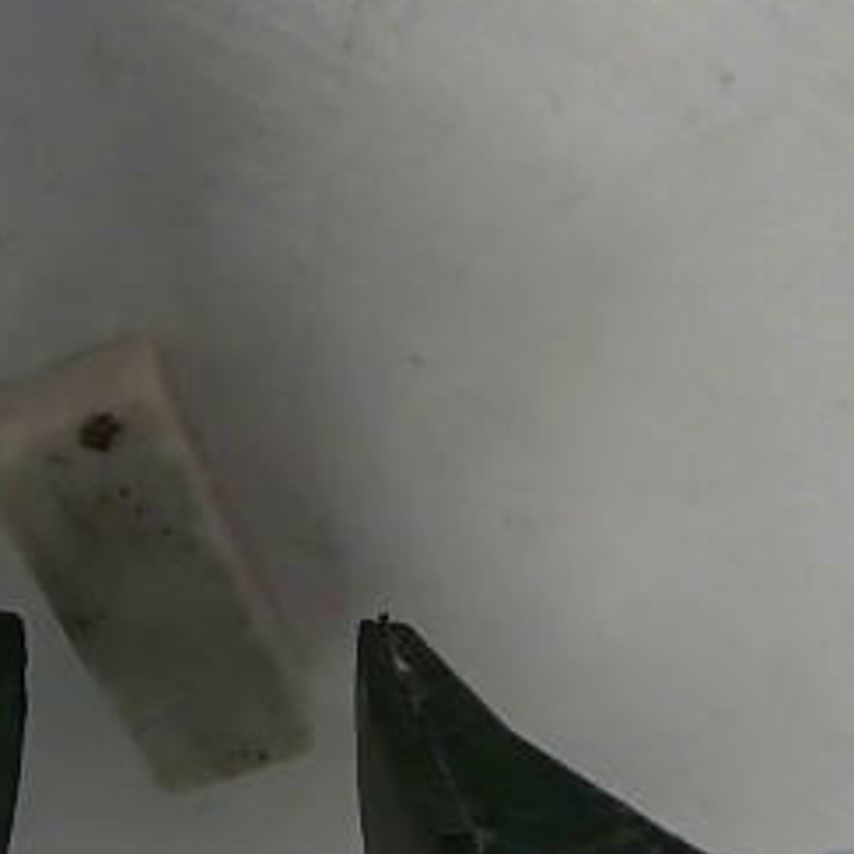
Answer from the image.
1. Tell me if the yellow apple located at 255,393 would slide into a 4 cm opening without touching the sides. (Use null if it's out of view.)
null
